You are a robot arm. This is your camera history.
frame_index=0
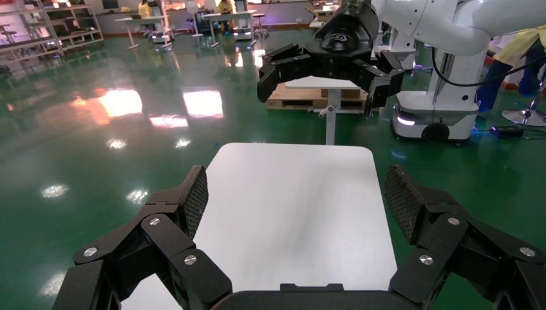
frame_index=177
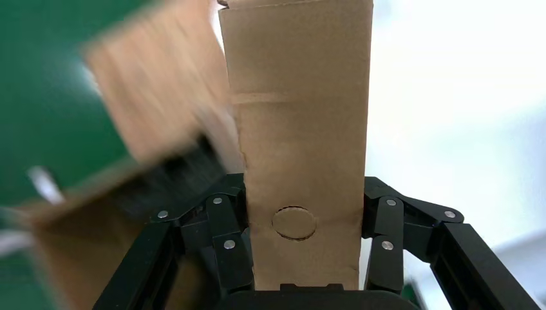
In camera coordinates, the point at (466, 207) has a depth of 46.6 centimeters.
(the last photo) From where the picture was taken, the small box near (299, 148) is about 11.9 centimeters away.
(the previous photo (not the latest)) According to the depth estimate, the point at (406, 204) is 13.5 centimeters from the camera.
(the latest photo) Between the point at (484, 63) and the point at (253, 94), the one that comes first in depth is the point at (253, 94).
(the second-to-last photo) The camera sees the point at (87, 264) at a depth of 8.8 centimeters.
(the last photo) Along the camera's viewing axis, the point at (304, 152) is 11.9 centimeters out.
